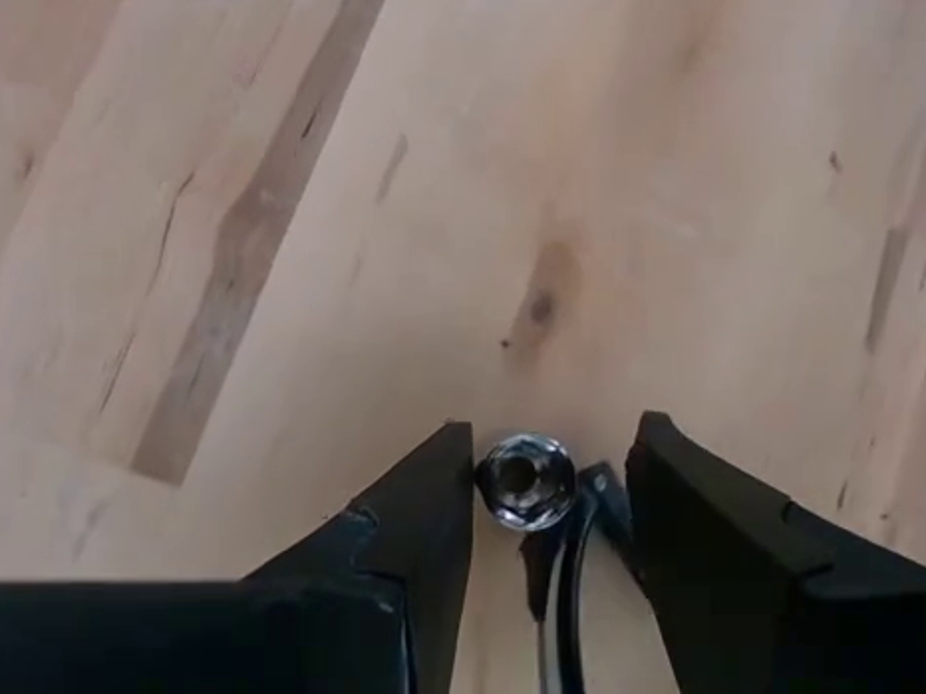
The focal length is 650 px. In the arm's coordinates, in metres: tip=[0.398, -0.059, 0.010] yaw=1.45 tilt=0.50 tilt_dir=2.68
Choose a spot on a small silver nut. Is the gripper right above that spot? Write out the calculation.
Small silver nut: at (523, 474)
Spot straight below the gripper: (542, 453)
Gap right in the image ~ -0.004 m
Gap up in the image ~ -0.003 m
Image right, in the arm's axes = (cos(yaw), sin(yaw)) = (cos(1.45), sin(1.45)) = (0.121, 0.993)
Image up, in the arm's axes = (-sin(yaw), cos(yaw)) = (-0.993, 0.121)
Move = gap right * image right + gap up * image up = -0.004 * (0.121, 0.993) + (-0.003) * (-0.993, 0.121) = (0.002, -0.004) m
Target = tip + move = (0.398, -0.059) + (0.002, -0.004) = (0.400, -0.063) m
Length of the move = sqrt(0.002**2 + (-0.004)**2) = 0.004 m
Lined up (within 0.02 m)? 0.004 < 0.02, so yes
